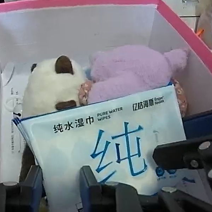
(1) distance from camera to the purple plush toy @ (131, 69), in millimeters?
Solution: roughly 236 mm
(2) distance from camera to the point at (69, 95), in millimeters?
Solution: roughly 233 mm
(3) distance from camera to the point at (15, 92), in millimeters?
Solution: roughly 311 mm
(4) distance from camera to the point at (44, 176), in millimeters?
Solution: roughly 150 mm
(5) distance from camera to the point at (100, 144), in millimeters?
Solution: roughly 168 mm
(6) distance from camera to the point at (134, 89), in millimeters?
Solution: roughly 221 mm
